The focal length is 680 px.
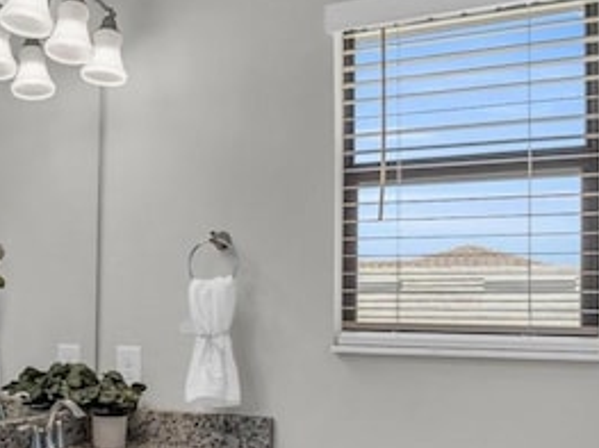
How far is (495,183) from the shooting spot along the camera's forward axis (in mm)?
2027

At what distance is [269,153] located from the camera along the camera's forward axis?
2165mm

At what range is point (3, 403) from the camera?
1830 millimetres

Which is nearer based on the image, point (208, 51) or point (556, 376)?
point (556, 376)

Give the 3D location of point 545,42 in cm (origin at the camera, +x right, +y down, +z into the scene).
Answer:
(61, -46, 205)

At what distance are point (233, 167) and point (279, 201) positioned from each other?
188 millimetres

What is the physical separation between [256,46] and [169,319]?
2.93 feet

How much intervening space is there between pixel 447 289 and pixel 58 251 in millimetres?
1173

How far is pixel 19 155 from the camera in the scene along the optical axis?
1.95 metres

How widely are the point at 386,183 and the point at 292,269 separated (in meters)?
0.36

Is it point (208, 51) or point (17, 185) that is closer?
point (17, 185)

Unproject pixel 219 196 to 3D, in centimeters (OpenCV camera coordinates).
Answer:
(-26, -8, 218)

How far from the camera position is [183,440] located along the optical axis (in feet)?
6.86

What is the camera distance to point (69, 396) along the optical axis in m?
1.95

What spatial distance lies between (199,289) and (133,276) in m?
0.33

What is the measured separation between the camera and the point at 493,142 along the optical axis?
2.04 m

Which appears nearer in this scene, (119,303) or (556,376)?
(556,376)

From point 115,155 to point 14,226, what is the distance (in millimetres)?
508

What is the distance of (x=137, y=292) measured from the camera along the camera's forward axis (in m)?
2.21

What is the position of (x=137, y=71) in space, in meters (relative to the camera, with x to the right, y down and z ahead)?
(-0.56, -0.51, 2.35)

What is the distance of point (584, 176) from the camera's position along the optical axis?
77.6 inches
